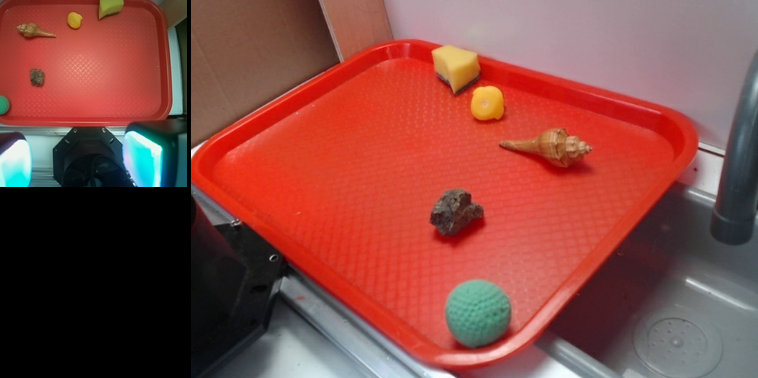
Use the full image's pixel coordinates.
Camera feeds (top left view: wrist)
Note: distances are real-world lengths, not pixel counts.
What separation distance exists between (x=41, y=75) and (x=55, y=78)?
35 mm

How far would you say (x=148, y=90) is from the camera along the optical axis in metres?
0.301

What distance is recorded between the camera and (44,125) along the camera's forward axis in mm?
254

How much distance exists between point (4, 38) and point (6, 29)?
0.022m

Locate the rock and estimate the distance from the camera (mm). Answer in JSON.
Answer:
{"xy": [37, 77], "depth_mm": 247}

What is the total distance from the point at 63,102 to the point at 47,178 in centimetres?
17.1

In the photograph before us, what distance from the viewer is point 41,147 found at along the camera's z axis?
26.5 centimetres

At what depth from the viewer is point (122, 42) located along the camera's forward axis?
30.2 cm

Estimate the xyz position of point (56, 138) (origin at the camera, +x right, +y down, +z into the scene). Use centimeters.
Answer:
(-7.9, 9.8, 27.0)

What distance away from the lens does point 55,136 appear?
0.270 meters

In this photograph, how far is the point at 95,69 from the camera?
0.289 metres

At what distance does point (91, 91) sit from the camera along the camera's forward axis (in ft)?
0.931

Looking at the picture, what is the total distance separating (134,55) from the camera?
11.95 inches

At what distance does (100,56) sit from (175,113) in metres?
0.220

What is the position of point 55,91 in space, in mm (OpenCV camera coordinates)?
(-83, -5, 273)
